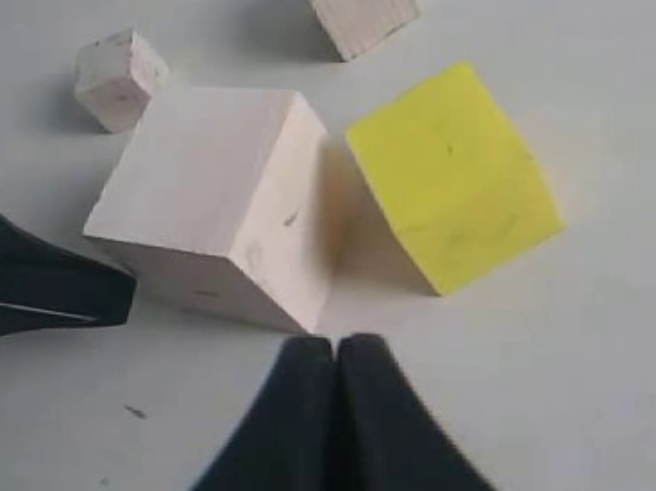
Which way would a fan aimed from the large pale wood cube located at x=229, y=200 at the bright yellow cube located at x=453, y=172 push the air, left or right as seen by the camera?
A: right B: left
A: right
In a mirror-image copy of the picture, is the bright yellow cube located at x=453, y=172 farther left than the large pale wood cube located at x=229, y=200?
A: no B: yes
B: yes
